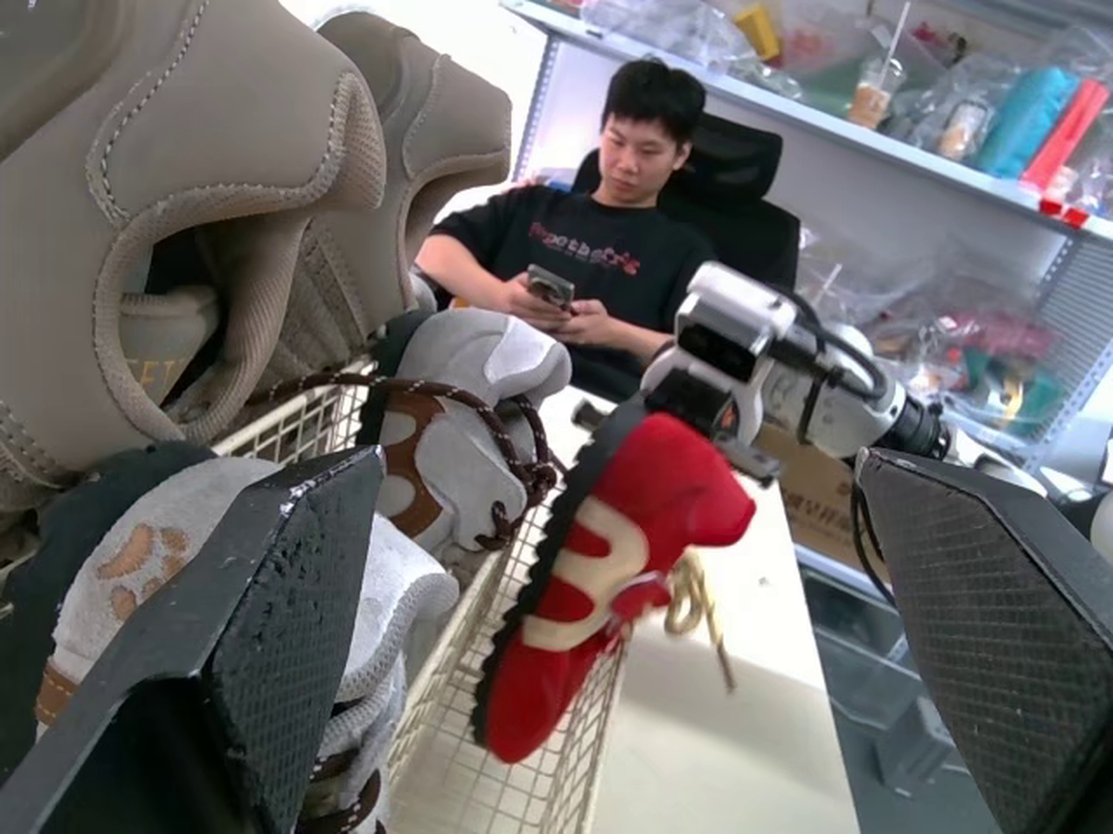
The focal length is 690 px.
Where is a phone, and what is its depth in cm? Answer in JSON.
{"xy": [550, 287], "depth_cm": 106.3}
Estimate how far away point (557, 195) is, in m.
1.371
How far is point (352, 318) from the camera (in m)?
0.240
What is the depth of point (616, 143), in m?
1.252
